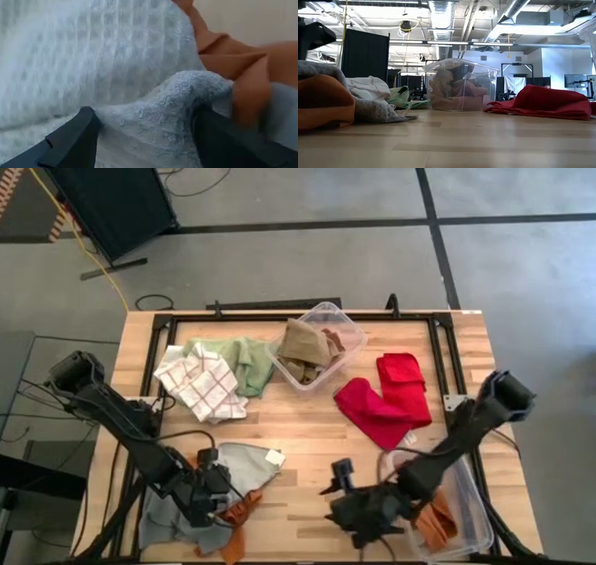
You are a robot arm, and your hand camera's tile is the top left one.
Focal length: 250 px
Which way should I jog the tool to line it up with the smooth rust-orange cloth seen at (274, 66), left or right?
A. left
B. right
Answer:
B
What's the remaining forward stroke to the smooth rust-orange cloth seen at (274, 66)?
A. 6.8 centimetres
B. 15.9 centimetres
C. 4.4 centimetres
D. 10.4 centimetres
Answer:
A
